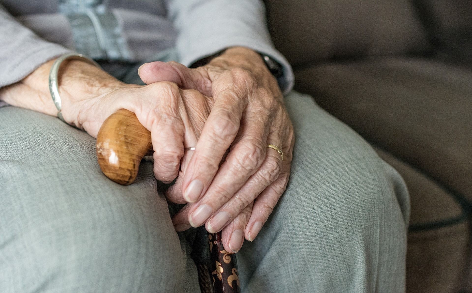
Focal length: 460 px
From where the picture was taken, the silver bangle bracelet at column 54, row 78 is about 42.9cm away.
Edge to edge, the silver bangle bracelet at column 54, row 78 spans 6.2cm.
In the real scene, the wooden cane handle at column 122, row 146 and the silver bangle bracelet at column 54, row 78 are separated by 13.8cm, point to point.
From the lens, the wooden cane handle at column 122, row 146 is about 34.0cm away.
